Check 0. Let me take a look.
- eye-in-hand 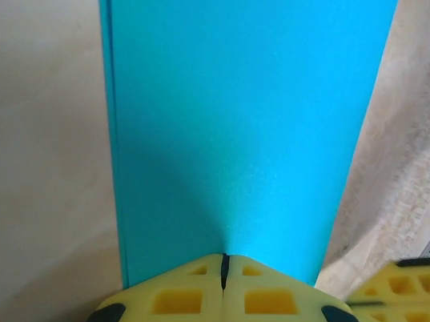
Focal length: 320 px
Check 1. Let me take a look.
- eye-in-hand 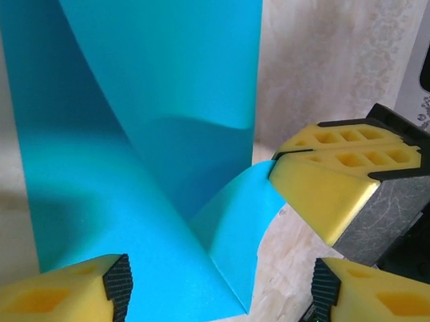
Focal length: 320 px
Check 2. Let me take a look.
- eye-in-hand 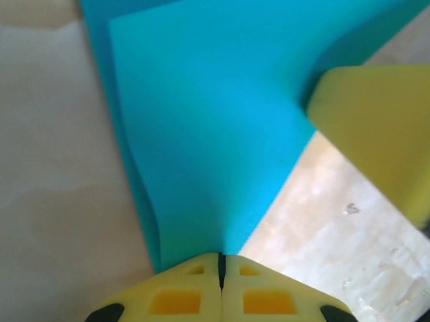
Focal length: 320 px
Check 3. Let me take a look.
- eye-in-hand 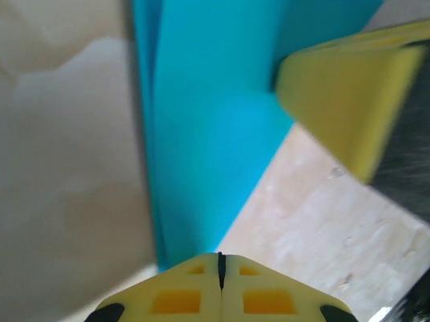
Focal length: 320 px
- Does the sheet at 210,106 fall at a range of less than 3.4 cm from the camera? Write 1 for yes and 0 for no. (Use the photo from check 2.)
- 0
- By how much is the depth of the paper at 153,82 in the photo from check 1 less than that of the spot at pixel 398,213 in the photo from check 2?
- 6.3 cm
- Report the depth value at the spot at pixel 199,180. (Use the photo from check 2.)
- approx. 7.8 cm
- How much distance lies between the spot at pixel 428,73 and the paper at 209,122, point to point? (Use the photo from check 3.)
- approx. 5.5 cm
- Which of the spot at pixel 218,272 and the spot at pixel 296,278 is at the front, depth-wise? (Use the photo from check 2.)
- the spot at pixel 218,272
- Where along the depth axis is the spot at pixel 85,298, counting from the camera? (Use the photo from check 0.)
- approx. 6.3 cm
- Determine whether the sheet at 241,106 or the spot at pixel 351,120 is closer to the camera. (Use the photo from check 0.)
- the sheet at 241,106
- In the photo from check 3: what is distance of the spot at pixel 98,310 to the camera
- approx. 6.3 cm
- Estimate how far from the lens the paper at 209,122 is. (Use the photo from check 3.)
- approx. 9.2 cm
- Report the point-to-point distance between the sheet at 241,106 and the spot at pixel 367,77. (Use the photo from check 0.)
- approx. 6.4 cm
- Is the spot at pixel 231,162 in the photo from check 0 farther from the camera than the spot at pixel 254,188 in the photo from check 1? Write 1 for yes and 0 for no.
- 0
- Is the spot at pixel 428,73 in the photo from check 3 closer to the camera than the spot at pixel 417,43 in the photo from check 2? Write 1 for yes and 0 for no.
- 1
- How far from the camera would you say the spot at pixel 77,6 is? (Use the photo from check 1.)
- approx. 7.6 cm
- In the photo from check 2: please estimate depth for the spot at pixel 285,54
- approx. 7.5 cm
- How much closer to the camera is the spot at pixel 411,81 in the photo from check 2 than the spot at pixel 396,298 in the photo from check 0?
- 6.9 cm
